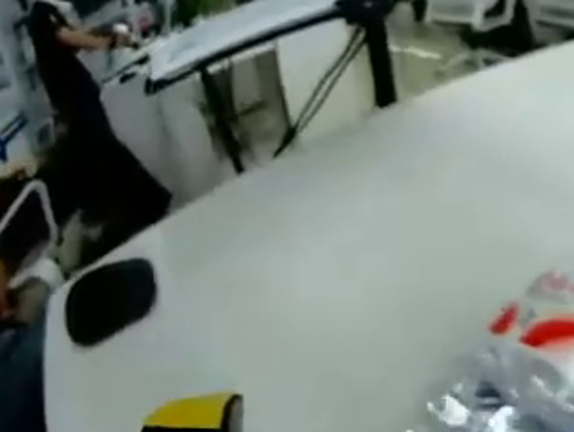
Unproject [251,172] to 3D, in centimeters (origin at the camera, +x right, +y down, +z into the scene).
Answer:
(-3.9, -4.5, 41.5)

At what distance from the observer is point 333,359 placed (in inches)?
8.03

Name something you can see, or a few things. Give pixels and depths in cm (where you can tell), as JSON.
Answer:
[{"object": "clear plastic water bottle", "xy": [525, 388]}, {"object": "white table", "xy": [351, 242], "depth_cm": 27.5}]

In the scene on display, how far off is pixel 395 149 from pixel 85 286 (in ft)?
1.029

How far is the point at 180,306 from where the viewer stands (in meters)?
0.282

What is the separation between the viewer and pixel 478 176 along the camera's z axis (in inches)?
11.42

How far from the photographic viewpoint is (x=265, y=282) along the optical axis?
0.271m

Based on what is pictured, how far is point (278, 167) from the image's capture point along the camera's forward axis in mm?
402

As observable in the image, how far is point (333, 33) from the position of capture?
1.637 meters

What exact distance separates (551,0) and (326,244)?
272.0 centimetres

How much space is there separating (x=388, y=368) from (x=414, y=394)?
2.1cm

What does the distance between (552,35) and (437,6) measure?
84.2cm

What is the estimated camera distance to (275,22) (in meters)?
0.347

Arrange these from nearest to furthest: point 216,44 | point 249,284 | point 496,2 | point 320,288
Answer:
point 320,288
point 249,284
point 216,44
point 496,2

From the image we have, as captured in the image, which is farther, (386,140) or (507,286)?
(386,140)

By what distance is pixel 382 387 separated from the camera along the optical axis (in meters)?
0.179

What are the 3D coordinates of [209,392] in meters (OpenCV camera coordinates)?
(-0.052, 0.102, 0.213)
